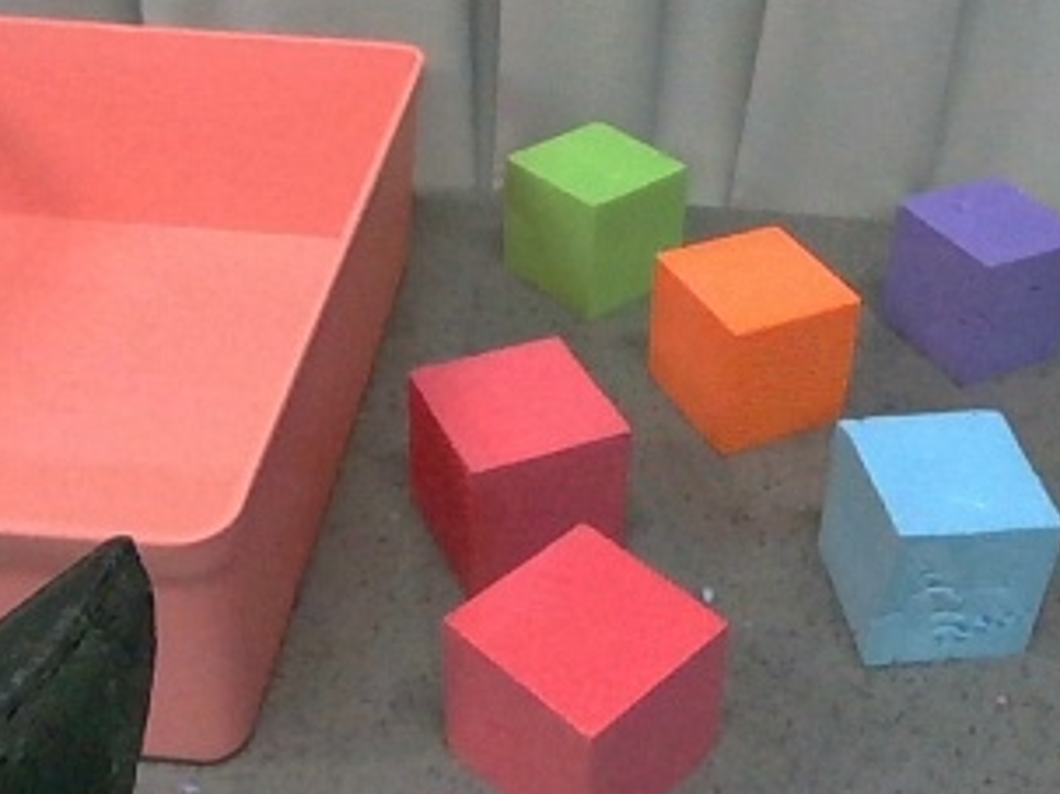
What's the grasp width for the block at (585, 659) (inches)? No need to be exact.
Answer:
about 3 inches
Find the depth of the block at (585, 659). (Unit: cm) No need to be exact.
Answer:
about 39 centimeters
